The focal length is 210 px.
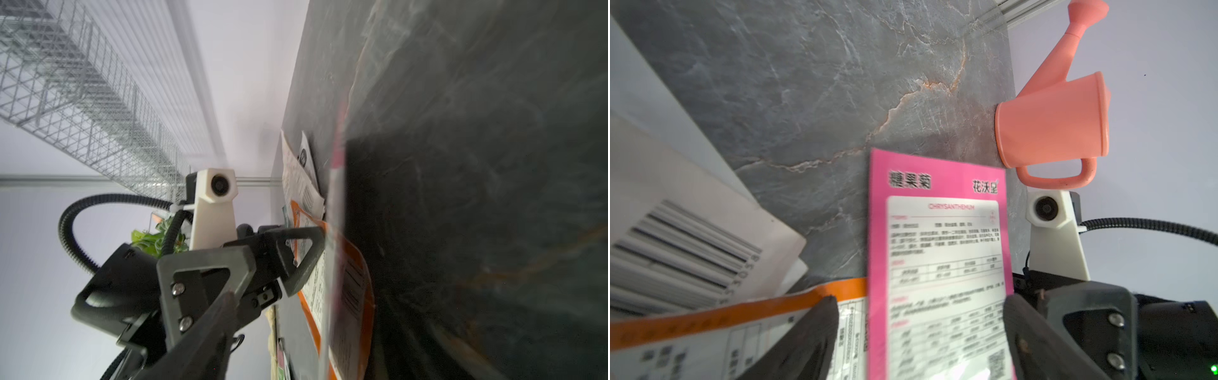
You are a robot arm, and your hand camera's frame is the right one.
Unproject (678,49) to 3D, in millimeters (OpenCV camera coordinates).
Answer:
(-75, -41, 67)

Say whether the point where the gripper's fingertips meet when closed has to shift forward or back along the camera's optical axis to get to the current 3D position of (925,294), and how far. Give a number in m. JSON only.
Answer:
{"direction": "forward", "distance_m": 0.025}

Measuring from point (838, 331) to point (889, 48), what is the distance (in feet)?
0.519

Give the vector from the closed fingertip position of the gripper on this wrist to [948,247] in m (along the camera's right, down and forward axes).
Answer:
(0.019, -0.016, 0.034)

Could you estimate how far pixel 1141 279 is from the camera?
1.357ft

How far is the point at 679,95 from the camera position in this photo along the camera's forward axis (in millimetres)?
67

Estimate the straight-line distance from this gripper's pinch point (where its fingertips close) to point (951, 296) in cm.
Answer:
3.8

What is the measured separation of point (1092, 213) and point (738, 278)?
1.796 feet

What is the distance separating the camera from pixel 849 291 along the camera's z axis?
0.107m

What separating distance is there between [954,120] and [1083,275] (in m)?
0.154

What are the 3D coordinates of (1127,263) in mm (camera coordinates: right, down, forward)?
(412, 139, 418)

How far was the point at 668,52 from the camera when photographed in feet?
0.216

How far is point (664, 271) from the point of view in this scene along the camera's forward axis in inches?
2.44

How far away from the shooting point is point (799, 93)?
0.096 metres

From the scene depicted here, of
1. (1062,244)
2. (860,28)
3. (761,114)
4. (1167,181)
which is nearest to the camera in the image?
(761,114)

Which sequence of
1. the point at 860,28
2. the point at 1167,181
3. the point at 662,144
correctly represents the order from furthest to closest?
the point at 1167,181 > the point at 860,28 > the point at 662,144

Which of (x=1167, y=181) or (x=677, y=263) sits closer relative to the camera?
(x=677, y=263)

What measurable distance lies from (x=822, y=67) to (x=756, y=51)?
27 mm

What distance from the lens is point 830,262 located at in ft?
0.333

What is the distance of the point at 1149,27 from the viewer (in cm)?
33.4

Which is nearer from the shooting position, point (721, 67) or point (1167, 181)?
point (721, 67)

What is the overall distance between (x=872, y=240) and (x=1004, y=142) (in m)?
0.246

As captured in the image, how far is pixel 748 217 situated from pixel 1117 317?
6.77 inches

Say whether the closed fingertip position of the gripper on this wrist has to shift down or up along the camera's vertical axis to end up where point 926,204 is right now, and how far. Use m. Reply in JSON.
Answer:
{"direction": "up", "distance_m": 0.041}

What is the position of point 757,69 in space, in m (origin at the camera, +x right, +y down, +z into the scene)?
(-0.062, -0.043, 0.084)

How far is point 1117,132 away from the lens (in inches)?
15.10

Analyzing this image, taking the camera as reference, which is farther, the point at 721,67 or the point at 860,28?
the point at 860,28
